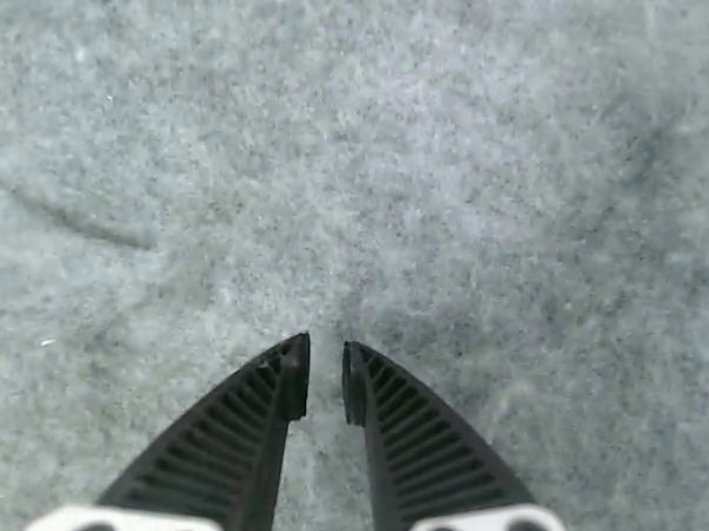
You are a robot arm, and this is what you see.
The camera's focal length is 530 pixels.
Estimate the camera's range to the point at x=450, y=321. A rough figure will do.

5 inches, roughly.

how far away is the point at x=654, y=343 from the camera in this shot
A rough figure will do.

Close to 5 inches.

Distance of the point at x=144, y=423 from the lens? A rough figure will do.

5 inches, roughly.

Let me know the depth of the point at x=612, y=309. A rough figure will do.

About 5 inches from the camera.

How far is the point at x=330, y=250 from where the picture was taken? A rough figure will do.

About 6 inches.

